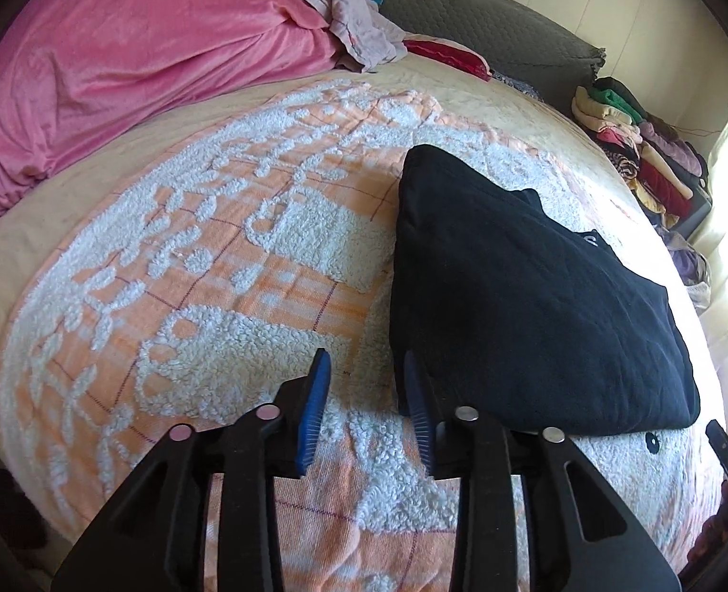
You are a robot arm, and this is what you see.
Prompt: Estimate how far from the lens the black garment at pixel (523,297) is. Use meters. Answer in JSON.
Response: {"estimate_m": 0.160}

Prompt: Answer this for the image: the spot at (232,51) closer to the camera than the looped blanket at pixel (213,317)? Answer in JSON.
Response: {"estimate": false}

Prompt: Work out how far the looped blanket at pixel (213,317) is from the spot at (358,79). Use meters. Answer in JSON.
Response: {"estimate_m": 0.587}

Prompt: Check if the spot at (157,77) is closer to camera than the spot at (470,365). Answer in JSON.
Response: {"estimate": false}

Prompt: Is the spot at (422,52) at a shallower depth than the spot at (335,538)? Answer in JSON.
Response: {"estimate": false}

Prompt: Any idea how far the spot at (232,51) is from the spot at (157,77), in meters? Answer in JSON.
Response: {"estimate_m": 0.128}

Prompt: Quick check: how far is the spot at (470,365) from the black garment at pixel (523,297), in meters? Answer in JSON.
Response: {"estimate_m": 0.059}

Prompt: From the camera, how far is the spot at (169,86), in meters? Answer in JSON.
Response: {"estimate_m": 0.252}

